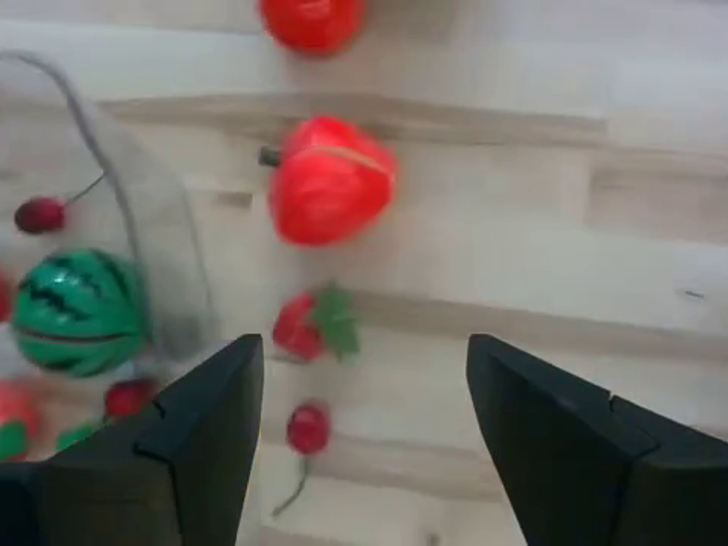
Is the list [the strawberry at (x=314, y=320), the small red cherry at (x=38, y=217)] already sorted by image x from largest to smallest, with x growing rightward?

Yes

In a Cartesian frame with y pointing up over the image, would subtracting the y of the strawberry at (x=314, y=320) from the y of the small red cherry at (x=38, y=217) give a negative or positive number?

Positive

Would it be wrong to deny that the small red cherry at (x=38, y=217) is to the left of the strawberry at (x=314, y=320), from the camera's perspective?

Yes

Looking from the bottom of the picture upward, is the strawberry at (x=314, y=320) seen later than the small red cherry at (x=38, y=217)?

No

